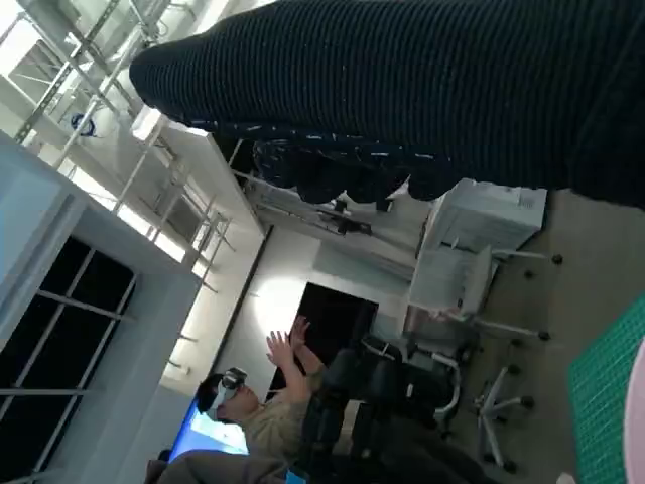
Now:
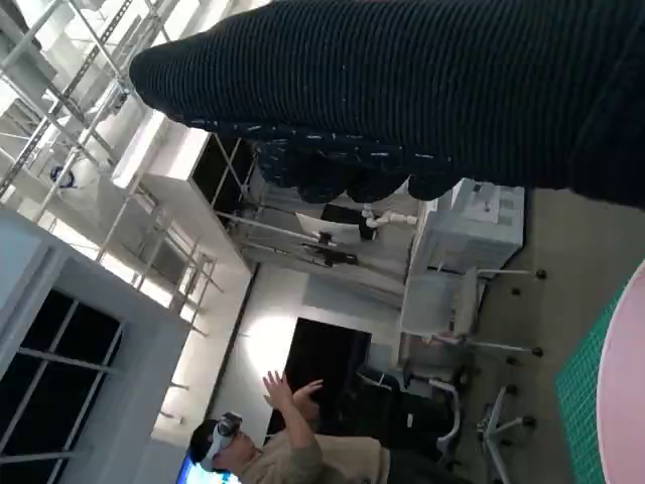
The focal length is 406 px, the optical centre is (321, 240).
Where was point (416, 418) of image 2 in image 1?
[416, 389]
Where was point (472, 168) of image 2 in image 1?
on the gripper
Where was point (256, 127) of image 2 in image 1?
on the gripper
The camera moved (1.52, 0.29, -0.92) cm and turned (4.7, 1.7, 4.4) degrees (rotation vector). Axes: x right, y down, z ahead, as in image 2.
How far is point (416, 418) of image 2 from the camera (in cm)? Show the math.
In image 1: (416, 389)
Lens distortion: small
Corrected for the turn = (416, 389) rotated by (-4.7, -1.7, -4.4) degrees = (419, 419)
Shift in x = 419 - 416 = 3 px, too small to triangulate
Depth: about 261.1 cm
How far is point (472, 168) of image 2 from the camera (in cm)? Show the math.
In image 1: it moves with the camera, so can't triangulate
Depth: about 7.5 cm
